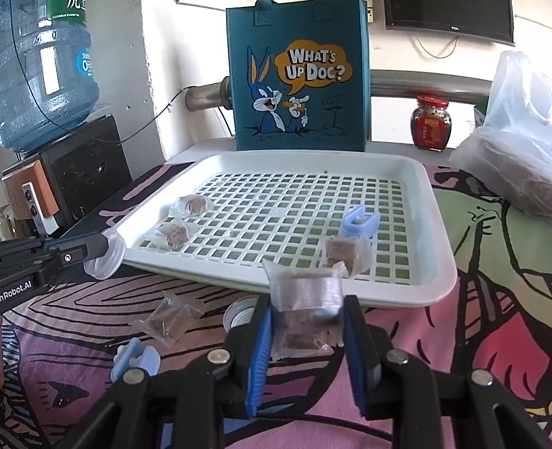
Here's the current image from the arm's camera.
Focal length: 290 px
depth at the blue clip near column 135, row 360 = 6 inches
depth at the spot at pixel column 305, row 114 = 19 inches
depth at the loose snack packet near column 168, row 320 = 7 inches
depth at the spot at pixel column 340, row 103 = 18 inches
